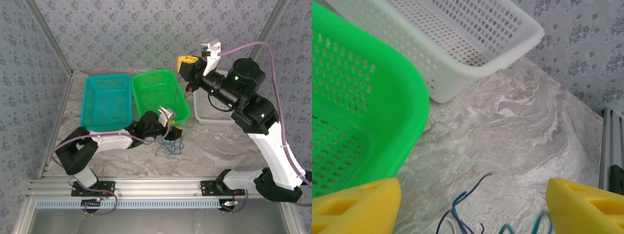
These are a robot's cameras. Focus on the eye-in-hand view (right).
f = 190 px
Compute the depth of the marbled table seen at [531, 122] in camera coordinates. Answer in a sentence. The marbled table seen at [531, 122] sits 0.348 m from the camera.
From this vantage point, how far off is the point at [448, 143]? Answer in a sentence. Along the camera's viewing axis, the point at [448, 143] is 0.252 m out.
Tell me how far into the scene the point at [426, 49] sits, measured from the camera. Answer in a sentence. The point at [426, 49] has a depth from the camera of 0.182 m.
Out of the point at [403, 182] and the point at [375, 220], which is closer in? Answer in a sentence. In the comparison between the point at [403, 182] and the point at [375, 220], the closer to the camera is the point at [375, 220].
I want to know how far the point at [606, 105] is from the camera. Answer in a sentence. In camera coordinates, the point at [606, 105] has a depth of 0.522 m.
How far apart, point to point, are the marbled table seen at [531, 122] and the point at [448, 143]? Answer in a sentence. Taking depth into account, the marbled table seen at [531, 122] and the point at [448, 143] are 0.172 m apart.
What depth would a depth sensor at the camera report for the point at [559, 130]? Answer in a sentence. The point at [559, 130] appears at a camera distance of 0.369 m.
